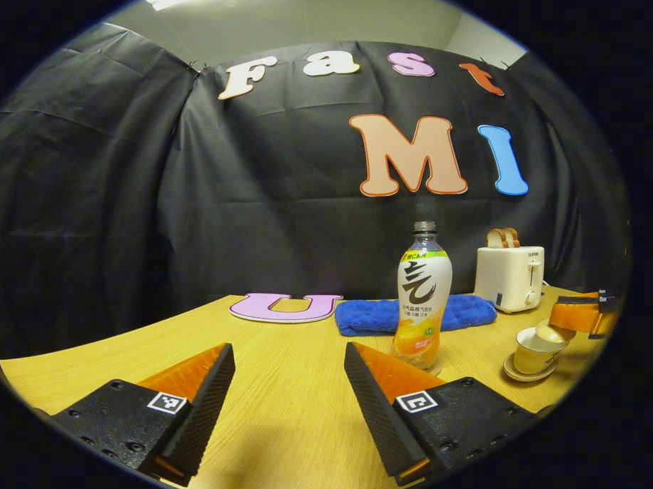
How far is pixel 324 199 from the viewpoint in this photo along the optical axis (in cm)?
76.9

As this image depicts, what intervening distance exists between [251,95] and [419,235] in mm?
1049

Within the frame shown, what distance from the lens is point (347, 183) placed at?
29.55 inches

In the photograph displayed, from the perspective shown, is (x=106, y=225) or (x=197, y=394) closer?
(x=197, y=394)

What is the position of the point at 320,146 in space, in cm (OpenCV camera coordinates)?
(-1.0, -40.0, 75.5)

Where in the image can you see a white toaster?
(509, 276)

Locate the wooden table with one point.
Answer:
[276,413]

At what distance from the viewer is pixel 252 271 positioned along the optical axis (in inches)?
32.08

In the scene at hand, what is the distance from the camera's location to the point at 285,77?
0.782m

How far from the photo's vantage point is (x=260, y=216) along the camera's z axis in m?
0.806

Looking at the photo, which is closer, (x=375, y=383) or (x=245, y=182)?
(x=375, y=383)

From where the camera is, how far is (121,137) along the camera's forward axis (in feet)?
1.621

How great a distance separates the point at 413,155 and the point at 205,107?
98.0 cm

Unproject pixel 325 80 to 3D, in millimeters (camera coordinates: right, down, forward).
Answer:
(34, -791, 742)

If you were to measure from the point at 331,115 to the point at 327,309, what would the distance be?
2.497 feet

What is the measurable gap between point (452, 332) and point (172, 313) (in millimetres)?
946

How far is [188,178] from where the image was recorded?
2.554ft

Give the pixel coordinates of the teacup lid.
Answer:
[551,333]

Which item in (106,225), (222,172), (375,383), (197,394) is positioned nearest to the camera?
(197,394)

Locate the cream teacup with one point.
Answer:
[531, 355]

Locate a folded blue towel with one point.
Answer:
(370, 318)

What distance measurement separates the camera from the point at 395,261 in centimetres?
75.0
